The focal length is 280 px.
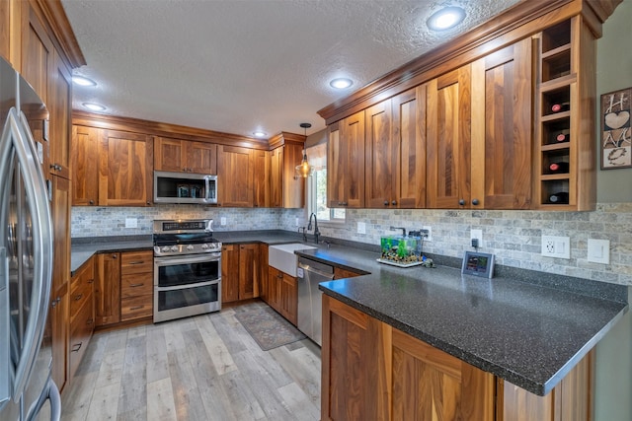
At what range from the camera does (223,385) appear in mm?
2150

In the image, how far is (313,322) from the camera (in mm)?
2727

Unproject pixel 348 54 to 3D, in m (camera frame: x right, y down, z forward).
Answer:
(0.21, -1.04, 1.88)

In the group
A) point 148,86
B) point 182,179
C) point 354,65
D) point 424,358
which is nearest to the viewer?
point 424,358

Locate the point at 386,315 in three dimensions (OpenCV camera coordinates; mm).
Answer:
(298, 446, 1187)

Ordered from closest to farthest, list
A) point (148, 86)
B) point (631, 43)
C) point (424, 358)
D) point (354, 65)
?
point (424, 358), point (631, 43), point (354, 65), point (148, 86)

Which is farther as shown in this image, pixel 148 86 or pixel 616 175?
pixel 148 86

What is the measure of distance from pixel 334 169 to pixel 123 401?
245cm

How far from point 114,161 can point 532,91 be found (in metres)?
3.90

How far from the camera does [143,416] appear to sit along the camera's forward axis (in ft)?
5.95

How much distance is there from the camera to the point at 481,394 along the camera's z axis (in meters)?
0.89

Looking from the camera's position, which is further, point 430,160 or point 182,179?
point 182,179

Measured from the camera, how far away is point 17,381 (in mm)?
744

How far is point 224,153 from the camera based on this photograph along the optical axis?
3.94 meters

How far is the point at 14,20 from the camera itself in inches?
41.2

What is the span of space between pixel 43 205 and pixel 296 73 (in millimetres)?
1777

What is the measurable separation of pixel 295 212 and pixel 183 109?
206 cm

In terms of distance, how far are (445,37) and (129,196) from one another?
139 inches

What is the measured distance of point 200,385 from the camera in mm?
2148

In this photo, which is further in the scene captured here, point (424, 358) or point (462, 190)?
point (462, 190)

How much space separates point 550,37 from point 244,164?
3511 mm

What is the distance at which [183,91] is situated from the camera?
2475 millimetres

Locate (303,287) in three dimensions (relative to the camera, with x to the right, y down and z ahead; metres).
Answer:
(-0.13, 0.78, 2.86)
